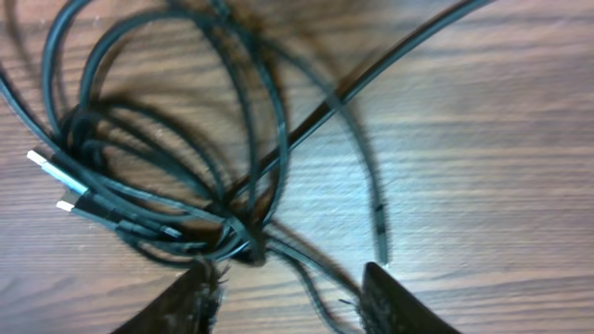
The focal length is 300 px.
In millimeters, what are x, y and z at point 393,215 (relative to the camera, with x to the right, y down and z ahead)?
(50, 25, 150)

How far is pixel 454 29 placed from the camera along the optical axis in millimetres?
106

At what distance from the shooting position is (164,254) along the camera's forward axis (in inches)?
7.30

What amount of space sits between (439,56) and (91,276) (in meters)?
0.248

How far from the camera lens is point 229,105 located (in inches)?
5.14

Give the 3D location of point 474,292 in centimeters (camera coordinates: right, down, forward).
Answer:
(10.3, 7.3, 17.1)

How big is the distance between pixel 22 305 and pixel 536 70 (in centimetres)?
36.2

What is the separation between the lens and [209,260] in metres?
0.177

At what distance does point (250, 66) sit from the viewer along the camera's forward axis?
0.121 m

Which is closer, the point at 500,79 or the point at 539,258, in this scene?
the point at 500,79

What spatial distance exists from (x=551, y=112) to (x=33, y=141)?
23.8 centimetres

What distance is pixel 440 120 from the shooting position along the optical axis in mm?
123

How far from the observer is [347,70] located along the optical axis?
0.386 ft

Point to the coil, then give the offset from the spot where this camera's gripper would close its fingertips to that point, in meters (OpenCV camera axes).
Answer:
[159,139], offset (-0.065, -0.047, 0.049)

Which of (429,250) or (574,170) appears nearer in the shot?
(574,170)

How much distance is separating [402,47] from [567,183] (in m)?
0.097

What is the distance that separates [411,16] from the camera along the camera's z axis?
106 millimetres
